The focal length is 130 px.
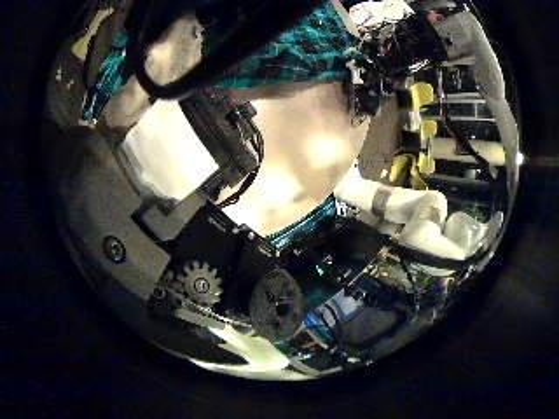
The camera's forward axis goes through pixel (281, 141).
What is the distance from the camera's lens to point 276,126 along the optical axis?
23.2 centimetres

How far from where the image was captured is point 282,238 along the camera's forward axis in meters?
0.32

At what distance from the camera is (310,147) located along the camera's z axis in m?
0.27

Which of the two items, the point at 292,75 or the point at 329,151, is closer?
the point at 292,75

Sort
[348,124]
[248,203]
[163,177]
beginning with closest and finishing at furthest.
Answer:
1. [163,177]
2. [248,203]
3. [348,124]

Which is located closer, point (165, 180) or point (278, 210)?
point (165, 180)

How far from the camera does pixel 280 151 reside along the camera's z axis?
0.776 ft

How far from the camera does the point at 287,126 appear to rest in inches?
9.49

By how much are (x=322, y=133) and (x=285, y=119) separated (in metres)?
0.09

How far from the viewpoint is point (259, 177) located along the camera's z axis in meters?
0.22

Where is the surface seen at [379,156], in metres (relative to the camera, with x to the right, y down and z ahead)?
(1.555, 0.237, 1.779)

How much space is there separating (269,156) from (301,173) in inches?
3.03

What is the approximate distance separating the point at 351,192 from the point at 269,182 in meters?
0.27

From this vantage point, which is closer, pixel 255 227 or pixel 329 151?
pixel 255 227

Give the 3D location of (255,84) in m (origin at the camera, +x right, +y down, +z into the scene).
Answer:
(-0.043, -0.095, 0.209)

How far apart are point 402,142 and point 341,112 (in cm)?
323.8

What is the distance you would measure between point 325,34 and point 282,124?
0.898ft

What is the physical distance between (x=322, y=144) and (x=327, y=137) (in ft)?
0.07

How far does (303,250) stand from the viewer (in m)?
0.31

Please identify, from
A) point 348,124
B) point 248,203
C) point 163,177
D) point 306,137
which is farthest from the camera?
point 348,124

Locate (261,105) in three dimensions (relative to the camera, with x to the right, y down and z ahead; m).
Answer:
(-0.035, -0.060, 0.218)

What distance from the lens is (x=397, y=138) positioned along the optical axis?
2.11m

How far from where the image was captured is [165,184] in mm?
153
